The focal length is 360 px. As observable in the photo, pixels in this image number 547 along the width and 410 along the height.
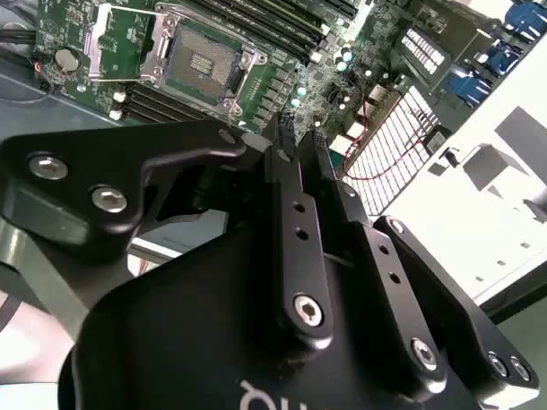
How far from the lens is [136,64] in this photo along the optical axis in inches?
12.77

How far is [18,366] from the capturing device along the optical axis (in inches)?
14.84

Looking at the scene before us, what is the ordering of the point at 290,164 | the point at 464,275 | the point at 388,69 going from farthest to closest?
the point at 464,275, the point at 388,69, the point at 290,164

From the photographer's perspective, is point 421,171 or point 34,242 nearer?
point 34,242

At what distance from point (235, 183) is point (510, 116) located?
34.7 cm

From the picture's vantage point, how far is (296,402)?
0.062m

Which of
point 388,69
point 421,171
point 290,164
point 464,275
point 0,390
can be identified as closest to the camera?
point 290,164

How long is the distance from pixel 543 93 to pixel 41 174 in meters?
0.421

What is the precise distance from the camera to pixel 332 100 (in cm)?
33.2

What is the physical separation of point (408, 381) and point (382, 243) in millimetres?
41

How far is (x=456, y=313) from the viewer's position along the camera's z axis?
99mm

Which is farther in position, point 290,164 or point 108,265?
point 290,164

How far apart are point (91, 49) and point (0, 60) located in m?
0.152

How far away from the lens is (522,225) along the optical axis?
1.491 ft

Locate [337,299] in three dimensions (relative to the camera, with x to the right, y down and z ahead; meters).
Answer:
(0.016, 0.023, 0.087)

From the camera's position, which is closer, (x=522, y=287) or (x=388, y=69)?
(x=388, y=69)

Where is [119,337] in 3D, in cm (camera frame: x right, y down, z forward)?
(-2.5, 2.1, 5.6)

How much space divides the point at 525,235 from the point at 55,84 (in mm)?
579

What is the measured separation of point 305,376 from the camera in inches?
2.61

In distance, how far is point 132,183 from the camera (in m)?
0.078

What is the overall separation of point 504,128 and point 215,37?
0.289m

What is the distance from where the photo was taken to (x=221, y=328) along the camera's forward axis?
2.61 inches

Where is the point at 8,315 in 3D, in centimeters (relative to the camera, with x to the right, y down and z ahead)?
(-29.5, 12.3, 38.5)
